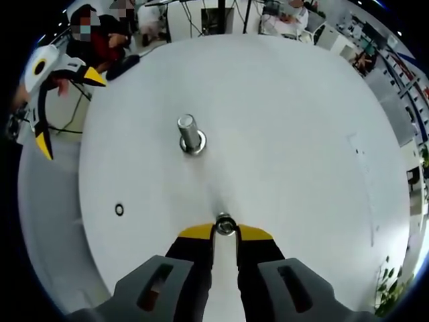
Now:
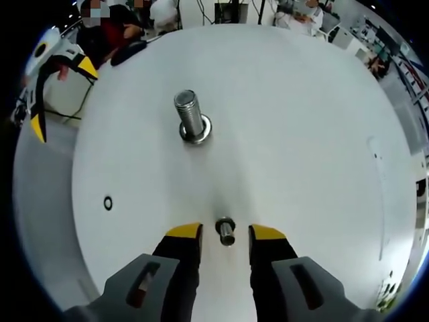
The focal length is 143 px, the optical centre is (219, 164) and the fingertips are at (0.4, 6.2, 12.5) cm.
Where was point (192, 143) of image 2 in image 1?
[190, 154]
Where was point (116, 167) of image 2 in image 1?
[124, 177]
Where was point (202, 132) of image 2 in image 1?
[199, 145]
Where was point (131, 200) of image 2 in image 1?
[141, 205]
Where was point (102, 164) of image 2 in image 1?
[109, 175]
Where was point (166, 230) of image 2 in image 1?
[178, 231]
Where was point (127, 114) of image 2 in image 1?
[129, 128]
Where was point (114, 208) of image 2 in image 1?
[125, 214]
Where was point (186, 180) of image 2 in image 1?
[187, 186]
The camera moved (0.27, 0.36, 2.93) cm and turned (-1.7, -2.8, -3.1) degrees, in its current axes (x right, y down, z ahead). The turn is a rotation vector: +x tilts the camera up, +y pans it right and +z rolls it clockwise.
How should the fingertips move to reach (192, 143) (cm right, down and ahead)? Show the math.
Match in image 1: (190, 154)
Lens distortion: small
With the camera's turn undone = (190, 154) rotated by (1.7, 2.8, 3.1) degrees = (198, 148)
Shift in x = 198 − 192 = 6 px, too small to triangulate
Estimated depth ≈ 14.8 cm
Right of the camera = (x − centre x) × depth / focal length = (192 − 219) × 14.8 / 143 = -2.8 cm
Down from the camera = (y − centre y) × depth / focal length = (143 − 164) × 14.8 / 143 = -2.2 cm
From the fingertips = (right, down, depth) − fingertips = (-2.8, -2.2, 14.8) − (0.4, 6.2, 12.5) = (-3.2, -8.4, 2.3) cm
Would closing now pinch that exact spot? no
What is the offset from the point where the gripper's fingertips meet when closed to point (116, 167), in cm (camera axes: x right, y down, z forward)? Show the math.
Match in image 1: (124, 177)
Lens distortion: too large to triangulate
Estimated depth ≈ 15.6 cm
Right of the camera ≈ -13.8 cm
Down from the camera ≈ 0.4 cm
From the fingertips = (right, down, depth) − fingertips = (-13.8, 0.4, 15.6) − (0.4, 6.2, 12.5) = (-14.2, -5.8, 3.1) cm
Would closing now pinch that exact spot? no
